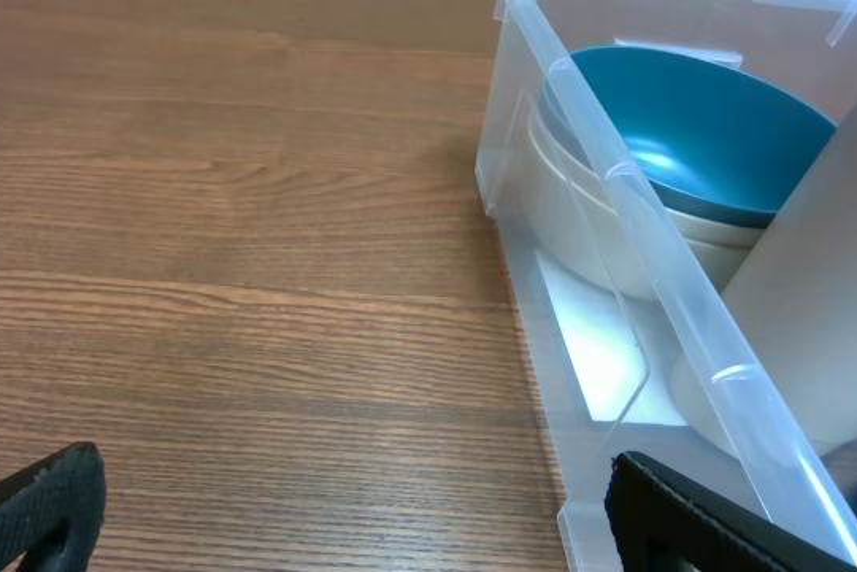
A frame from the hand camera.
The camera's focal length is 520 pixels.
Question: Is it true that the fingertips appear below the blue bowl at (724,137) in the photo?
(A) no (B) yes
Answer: (B)

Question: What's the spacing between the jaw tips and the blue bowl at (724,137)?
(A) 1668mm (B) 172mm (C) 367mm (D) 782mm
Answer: (C)

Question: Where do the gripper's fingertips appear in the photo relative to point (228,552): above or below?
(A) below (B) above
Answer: (B)

